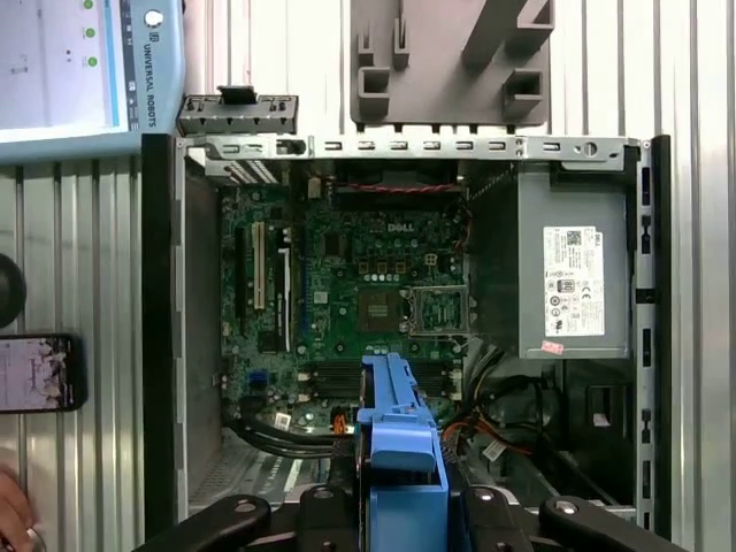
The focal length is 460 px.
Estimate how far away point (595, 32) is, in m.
0.48
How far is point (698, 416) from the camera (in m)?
0.48
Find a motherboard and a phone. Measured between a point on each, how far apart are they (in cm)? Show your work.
Motherboard: at (368, 299), depth ≈ 46.0 cm
Phone: at (40, 374), depth ≈ 45.9 cm
Difference in the image plane ≈ 34.4 cm
Depth difference = 46.0 − 45.9 = 0.1 cm
Straight-line distance = √(difference in the image plane² + depth difference²) = √(34.4² + 0.1²) = 34.4 cm
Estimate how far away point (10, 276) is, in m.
0.47
